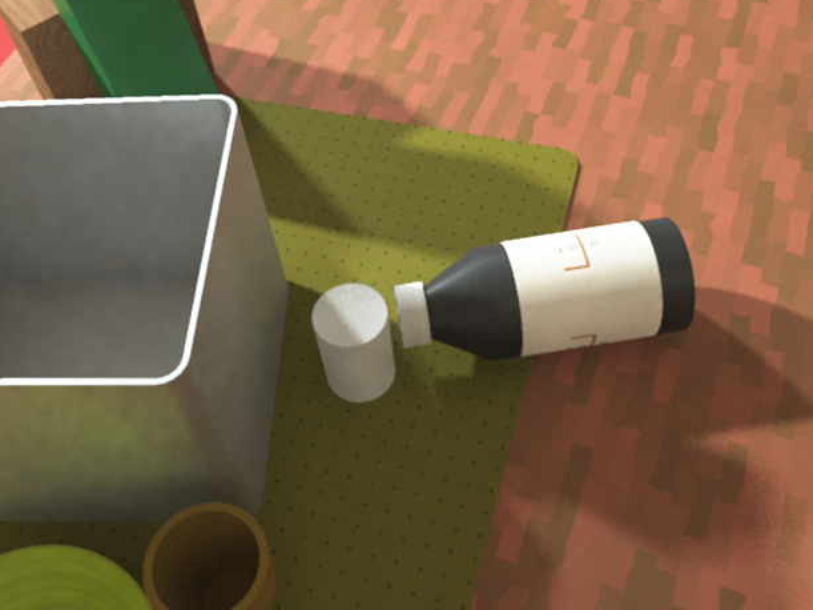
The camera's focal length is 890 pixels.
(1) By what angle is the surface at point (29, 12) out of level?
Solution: Roughly 0°
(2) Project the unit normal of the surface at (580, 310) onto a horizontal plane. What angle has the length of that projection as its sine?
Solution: Roughly 55°
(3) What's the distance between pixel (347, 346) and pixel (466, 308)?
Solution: Roughly 0.06 m
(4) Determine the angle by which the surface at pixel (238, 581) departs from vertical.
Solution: Roughly 90°
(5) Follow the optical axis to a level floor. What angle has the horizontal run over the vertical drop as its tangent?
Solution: Roughly 34°
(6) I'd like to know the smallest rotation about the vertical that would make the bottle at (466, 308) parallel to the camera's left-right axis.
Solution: Roughly 9°
